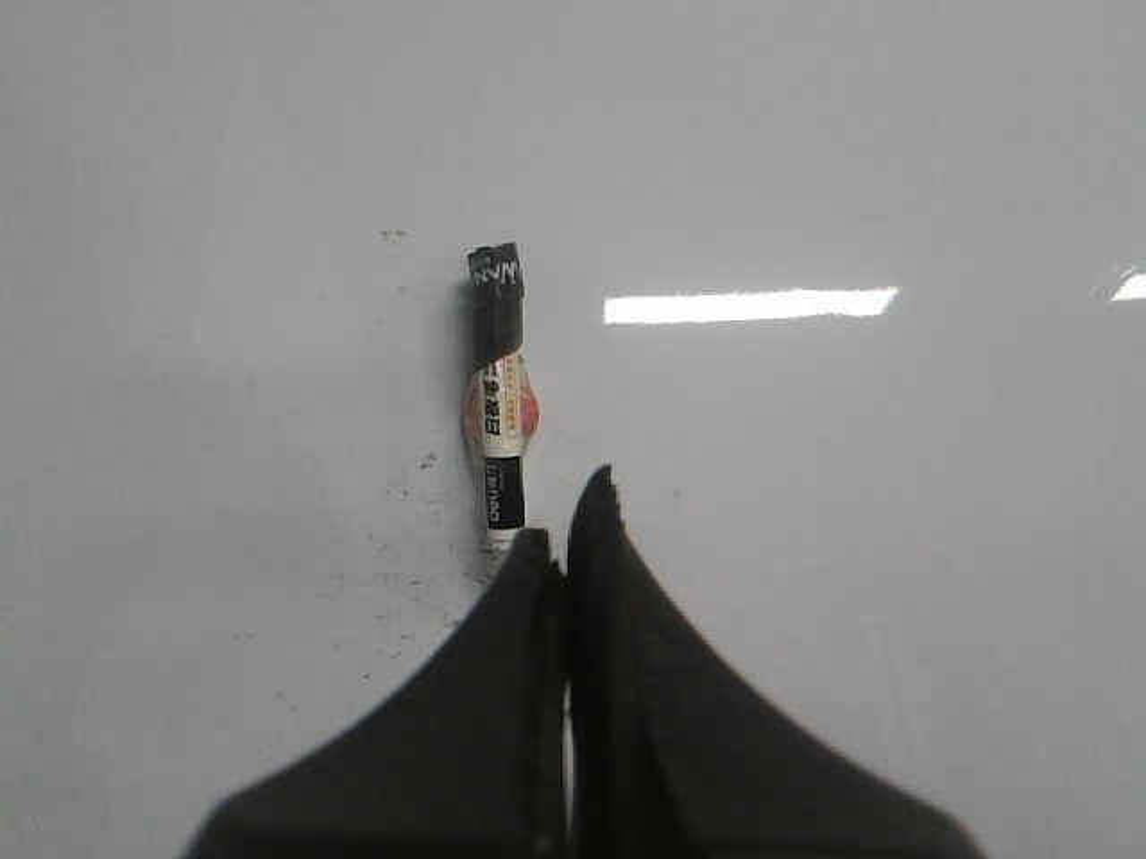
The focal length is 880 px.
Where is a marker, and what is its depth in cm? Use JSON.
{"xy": [498, 410], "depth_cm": 32.7}
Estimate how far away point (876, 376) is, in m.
0.355
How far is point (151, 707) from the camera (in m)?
0.358
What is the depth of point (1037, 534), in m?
0.363
